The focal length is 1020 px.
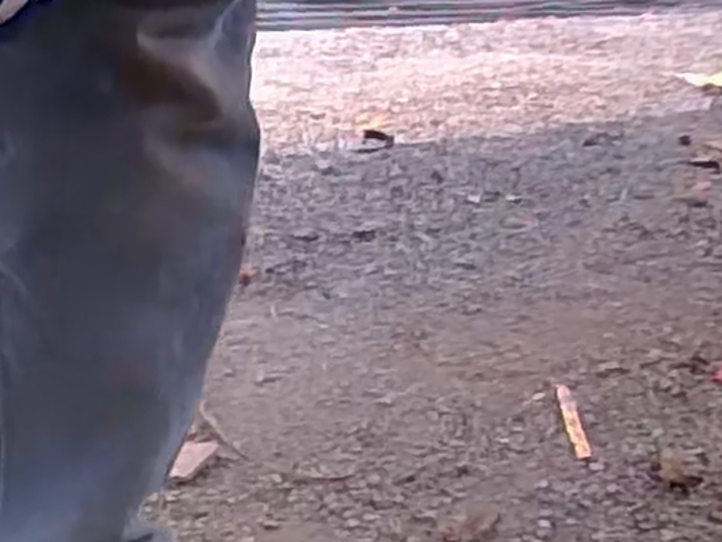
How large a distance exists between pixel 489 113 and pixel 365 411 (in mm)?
1111

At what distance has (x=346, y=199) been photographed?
1.43 meters

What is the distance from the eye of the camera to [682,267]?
120.2 cm

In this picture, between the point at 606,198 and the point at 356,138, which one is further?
the point at 356,138

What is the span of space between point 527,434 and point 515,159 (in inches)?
32.69

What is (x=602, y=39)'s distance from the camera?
8.544 feet

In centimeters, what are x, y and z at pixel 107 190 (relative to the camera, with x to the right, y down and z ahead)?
(-11.0, -3.5, 44.8)

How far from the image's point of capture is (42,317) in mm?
460

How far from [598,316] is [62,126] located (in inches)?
30.40

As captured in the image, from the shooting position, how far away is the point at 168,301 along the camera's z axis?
18.29 inches

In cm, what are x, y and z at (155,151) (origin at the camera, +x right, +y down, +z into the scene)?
(-8.9, -5.1, 44.5)

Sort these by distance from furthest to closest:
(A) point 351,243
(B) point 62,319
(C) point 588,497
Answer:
(A) point 351,243
(C) point 588,497
(B) point 62,319

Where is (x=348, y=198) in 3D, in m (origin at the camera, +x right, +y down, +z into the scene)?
(-0.017, -0.099, 1.432)

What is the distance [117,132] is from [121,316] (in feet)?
0.27

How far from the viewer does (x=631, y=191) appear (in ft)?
4.82

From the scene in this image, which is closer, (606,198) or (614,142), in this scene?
(606,198)

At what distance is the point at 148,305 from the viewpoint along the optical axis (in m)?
0.46

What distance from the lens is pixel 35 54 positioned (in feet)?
1.44

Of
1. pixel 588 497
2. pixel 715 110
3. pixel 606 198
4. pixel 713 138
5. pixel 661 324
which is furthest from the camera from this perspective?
pixel 715 110

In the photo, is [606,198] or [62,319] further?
[606,198]

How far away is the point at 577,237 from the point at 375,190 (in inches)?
12.33

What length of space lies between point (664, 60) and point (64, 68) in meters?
2.17

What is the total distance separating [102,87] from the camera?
1.437ft
